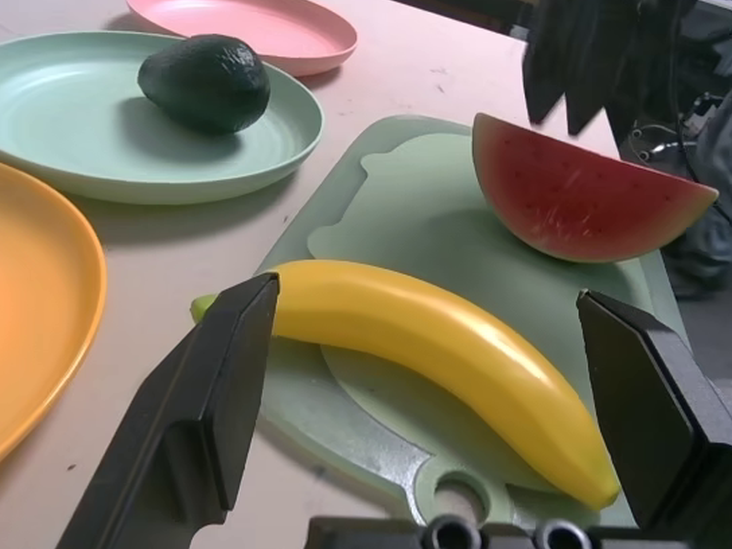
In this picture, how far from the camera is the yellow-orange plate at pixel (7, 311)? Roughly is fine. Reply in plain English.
The camera depth at the yellow-orange plate at pixel (7, 311) is 0.19 m.
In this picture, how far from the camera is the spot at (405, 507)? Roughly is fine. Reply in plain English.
The camera depth at the spot at (405, 507) is 0.17 m.
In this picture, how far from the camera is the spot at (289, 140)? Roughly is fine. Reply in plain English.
The camera depth at the spot at (289, 140) is 0.33 m.
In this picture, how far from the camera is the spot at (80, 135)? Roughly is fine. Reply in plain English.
The camera depth at the spot at (80, 135) is 0.29 m.
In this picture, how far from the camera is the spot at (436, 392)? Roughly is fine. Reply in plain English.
The camera depth at the spot at (436, 392) is 0.20 m.
